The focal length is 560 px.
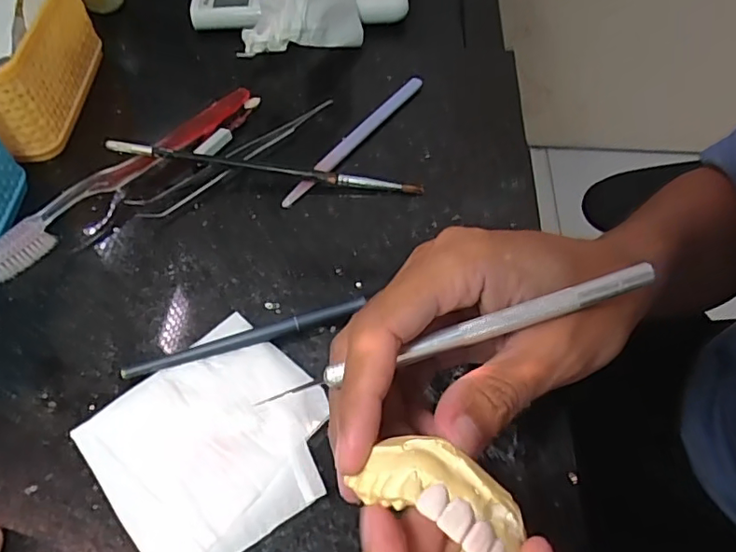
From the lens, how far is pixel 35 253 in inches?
12.02

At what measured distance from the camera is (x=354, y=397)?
6.60 inches

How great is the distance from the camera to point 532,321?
188mm

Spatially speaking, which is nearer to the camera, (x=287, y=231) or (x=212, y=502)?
(x=212, y=502)

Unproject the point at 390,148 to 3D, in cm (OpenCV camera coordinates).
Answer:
(1.4, -8.2, 35.7)

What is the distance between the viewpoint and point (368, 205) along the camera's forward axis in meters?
0.33

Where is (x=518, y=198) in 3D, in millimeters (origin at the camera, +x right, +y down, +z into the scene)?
(90, -46, 332)

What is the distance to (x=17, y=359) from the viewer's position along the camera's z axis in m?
0.27

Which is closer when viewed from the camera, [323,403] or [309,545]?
[309,545]

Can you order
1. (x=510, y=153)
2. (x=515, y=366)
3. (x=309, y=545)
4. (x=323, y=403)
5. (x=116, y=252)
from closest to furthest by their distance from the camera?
(x=515, y=366), (x=309, y=545), (x=323, y=403), (x=116, y=252), (x=510, y=153)

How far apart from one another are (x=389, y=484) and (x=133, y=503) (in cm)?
13.5

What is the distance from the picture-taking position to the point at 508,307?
7.59 inches

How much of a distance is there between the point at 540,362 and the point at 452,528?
0.217 feet

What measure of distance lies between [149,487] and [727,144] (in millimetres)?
394

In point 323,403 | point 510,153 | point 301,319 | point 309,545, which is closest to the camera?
point 309,545

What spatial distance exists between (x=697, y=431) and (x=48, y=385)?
416 millimetres

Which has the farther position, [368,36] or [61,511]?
[368,36]

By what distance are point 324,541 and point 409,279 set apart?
0.12 metres

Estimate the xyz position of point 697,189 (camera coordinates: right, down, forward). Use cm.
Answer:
(20.6, -5.4, 34.9)

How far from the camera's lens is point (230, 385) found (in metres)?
0.26

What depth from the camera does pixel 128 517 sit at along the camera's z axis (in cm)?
22.9

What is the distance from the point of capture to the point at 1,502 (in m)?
0.24

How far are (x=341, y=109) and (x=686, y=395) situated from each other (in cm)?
32.7
